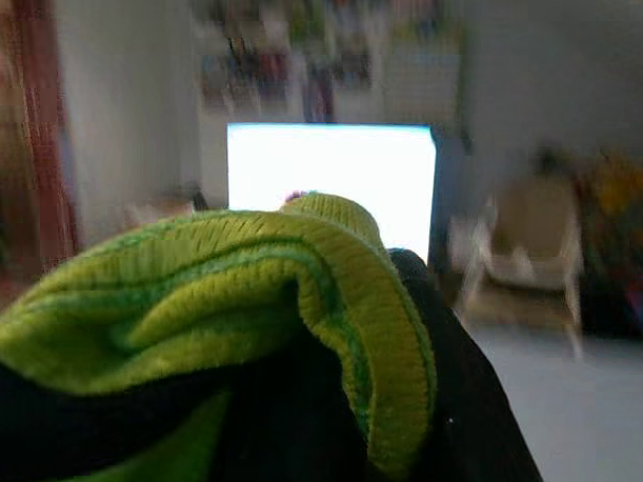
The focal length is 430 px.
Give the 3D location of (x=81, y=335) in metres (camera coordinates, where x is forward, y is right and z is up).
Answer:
(0.060, -0.034, -0.013)

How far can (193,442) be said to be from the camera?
0.205 feet

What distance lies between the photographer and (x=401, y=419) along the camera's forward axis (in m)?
0.055

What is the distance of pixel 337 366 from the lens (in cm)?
6.1

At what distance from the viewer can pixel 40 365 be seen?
0.060 m

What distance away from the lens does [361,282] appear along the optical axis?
2.18 inches

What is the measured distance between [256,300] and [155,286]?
1.4 centimetres

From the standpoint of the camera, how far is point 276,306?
0.059 metres

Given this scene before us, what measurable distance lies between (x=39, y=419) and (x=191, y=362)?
2.5 centimetres

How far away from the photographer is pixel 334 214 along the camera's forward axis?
0.252 feet

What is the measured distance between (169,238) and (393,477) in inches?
1.72

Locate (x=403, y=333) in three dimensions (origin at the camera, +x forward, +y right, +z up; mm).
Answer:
(55, 11, -12)

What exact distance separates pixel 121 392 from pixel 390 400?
0.036 meters

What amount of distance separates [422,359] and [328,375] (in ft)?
0.045

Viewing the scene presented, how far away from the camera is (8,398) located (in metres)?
0.061

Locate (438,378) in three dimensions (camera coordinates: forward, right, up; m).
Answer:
(0.061, 0.017, -0.020)

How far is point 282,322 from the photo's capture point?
0.196 feet
